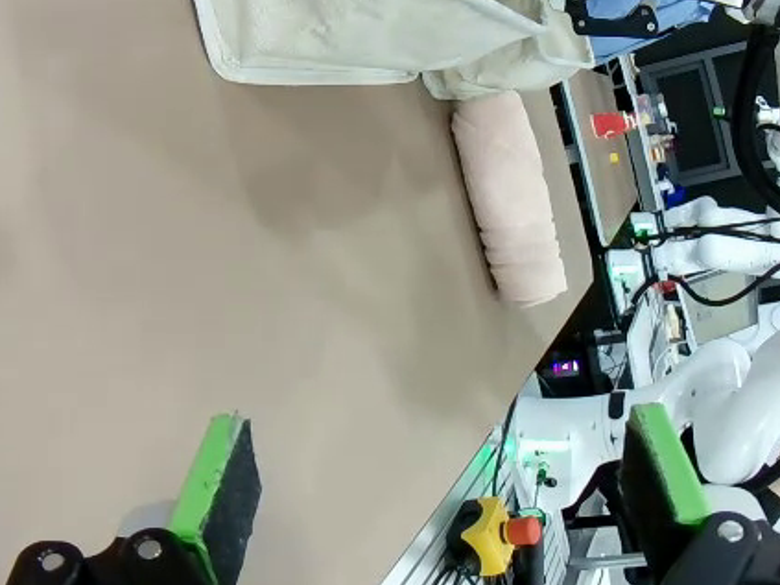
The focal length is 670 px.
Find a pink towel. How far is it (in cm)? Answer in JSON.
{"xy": [509, 205], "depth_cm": 64.3}
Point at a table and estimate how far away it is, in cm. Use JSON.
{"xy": [24, 248], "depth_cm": 22.4}
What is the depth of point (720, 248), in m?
2.05
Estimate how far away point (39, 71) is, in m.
0.24
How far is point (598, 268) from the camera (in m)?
2.06
